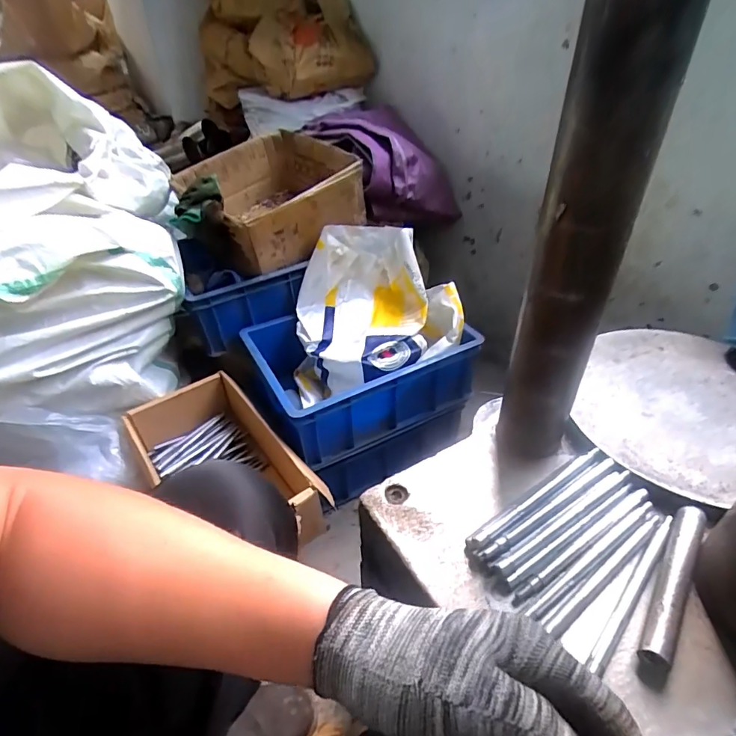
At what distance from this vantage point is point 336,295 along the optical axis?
0.99 meters

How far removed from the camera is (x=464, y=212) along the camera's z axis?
4.103 ft

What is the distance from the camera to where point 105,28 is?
2.10 metres

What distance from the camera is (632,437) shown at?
1.519 ft

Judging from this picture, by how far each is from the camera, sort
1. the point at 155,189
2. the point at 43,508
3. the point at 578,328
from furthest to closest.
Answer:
the point at 155,189, the point at 578,328, the point at 43,508

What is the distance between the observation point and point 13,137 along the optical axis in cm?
94.9

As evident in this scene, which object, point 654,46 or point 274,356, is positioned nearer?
point 654,46

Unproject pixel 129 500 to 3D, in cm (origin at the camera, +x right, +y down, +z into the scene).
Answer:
(-16.5, 9.2, 32.6)

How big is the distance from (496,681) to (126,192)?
99.4 centimetres

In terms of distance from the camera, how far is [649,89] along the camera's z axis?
0.880 feet

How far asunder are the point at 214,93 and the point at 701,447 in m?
1.59

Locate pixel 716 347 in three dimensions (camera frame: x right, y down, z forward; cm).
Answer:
(41.6, -2.5, 56.2)

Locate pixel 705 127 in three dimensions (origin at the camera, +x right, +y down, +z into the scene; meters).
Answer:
(0.488, -0.348, 0.682)

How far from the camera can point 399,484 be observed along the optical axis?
1.491 ft

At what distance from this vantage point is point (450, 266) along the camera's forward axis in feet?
4.42

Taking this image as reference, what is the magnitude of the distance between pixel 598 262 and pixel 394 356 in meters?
0.58

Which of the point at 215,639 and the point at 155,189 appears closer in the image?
the point at 215,639

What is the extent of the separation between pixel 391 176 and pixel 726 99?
595 millimetres

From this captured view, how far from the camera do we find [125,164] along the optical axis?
90.9 cm

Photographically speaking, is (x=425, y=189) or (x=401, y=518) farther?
(x=425, y=189)

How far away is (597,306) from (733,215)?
605 mm

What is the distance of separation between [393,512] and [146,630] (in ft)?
0.71

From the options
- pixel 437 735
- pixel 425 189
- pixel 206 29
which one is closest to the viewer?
pixel 437 735
